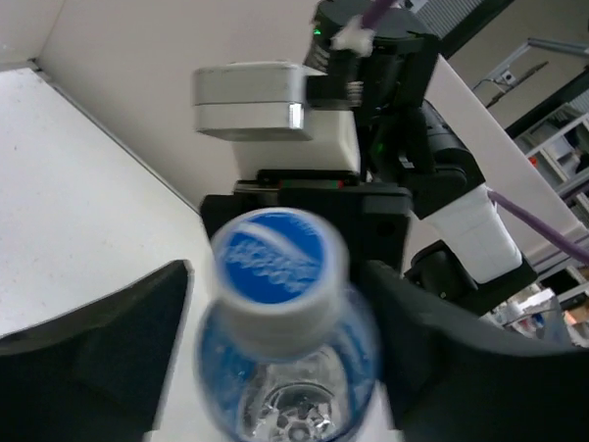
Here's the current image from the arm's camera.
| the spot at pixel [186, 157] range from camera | 83 cm |
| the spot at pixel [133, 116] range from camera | 81 cm |
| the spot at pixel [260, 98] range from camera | 14 cm |
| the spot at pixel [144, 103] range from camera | 79 cm |
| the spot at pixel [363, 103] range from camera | 22 cm |
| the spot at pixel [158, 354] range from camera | 12 cm |
